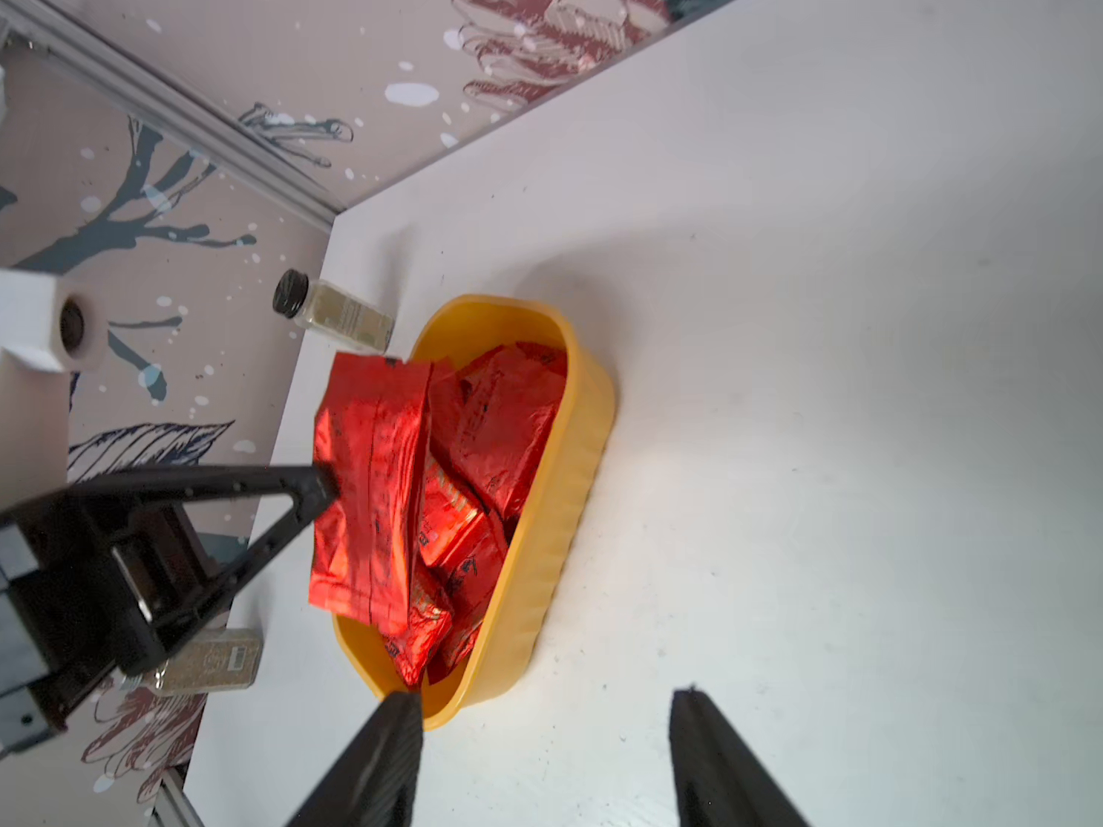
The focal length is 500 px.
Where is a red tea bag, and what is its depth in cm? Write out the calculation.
Location: (372, 421)
Edge pixels: (356, 619), (378, 356)
Apparent size = √((378 − 356)² + (619 − 356)²) = 264 px
Real size ≈ 10.4 cm
Distance from the camera = focal length × real size / apparent size = 500 × 10.4 / 264 = 19.7 cm
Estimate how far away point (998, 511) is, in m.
0.197
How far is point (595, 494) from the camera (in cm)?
32.2
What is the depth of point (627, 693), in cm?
27.6
